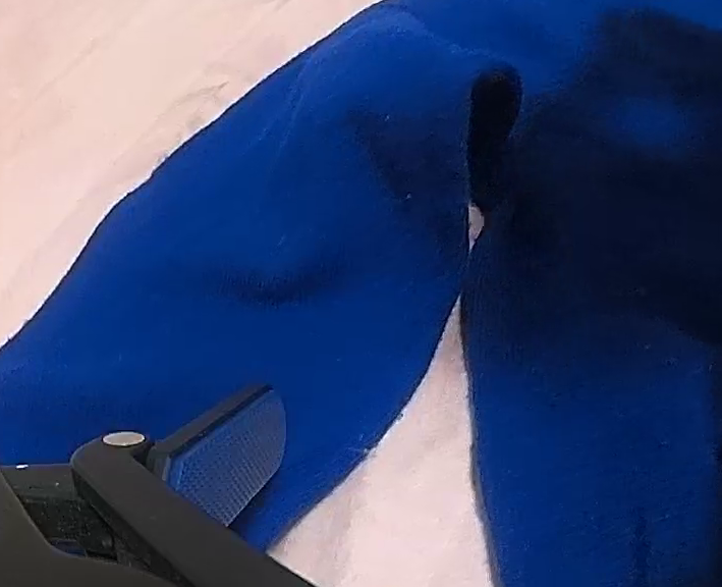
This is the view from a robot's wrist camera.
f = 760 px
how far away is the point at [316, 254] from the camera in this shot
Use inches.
It's about 8.3 inches away.

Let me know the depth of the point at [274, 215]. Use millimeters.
About 223 millimeters.

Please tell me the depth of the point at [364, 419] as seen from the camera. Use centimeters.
I'd estimate 18.9 centimeters.

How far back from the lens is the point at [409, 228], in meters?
About 0.202 meters.

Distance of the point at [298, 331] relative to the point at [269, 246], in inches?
The distance is about 1.1 inches.

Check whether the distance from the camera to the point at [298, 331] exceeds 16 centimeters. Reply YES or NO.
YES

